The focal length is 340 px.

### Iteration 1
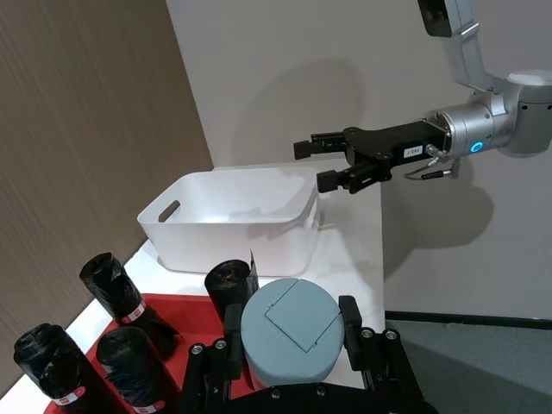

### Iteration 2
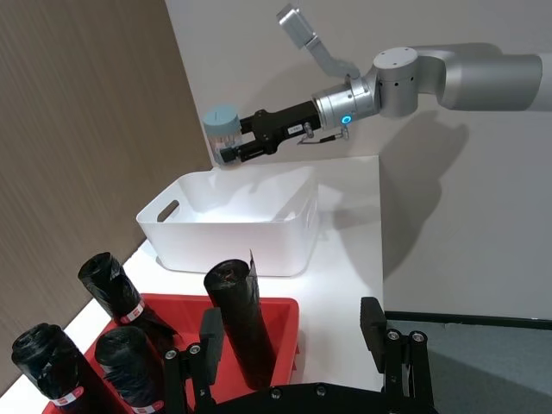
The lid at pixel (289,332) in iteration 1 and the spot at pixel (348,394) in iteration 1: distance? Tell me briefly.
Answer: My estimate is 4.2 cm.
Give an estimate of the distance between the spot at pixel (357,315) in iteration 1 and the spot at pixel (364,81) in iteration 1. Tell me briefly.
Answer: My estimate is 80.7 cm.
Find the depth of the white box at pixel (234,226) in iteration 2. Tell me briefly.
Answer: 52.1 cm or so.
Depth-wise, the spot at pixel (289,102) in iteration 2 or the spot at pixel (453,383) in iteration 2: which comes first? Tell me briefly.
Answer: That would be the spot at pixel (289,102) in iteration 2.
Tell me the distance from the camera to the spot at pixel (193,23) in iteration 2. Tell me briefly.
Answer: Close to 87.6 cm.
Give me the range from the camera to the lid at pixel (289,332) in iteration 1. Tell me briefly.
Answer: Its depth is about 16.2 cm.
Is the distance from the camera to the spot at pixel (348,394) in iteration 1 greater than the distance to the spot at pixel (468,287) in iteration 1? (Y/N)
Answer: N
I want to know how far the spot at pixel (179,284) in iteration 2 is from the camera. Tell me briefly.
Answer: 59.4 cm.
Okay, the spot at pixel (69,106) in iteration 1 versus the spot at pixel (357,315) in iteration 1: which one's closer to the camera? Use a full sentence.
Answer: The spot at pixel (357,315) in iteration 1 is the nearer one.
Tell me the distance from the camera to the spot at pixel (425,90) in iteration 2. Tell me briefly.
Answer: It's roughly 48.7 cm from the lens.
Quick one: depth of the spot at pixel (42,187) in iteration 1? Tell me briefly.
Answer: Somewhere near 52.0 cm.
